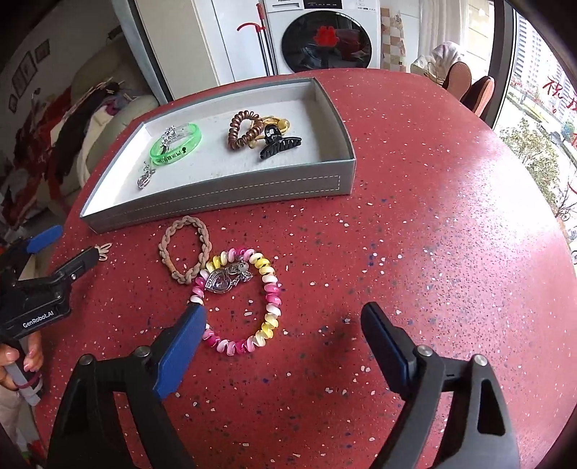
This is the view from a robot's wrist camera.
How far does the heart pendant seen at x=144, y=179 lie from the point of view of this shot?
approx. 8.6 inches
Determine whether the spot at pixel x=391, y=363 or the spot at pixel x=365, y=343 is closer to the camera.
the spot at pixel x=391, y=363
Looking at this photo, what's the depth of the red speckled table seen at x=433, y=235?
approx. 5.6 inches
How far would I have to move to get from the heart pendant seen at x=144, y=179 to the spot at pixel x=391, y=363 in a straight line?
approx. 11.2 inches
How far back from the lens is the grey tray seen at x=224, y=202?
approx. 6.8 inches
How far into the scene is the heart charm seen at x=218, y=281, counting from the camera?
approx. 5.7 inches
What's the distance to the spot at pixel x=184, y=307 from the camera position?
approx. 5.7 inches
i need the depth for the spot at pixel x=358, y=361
approx. 4.4 inches
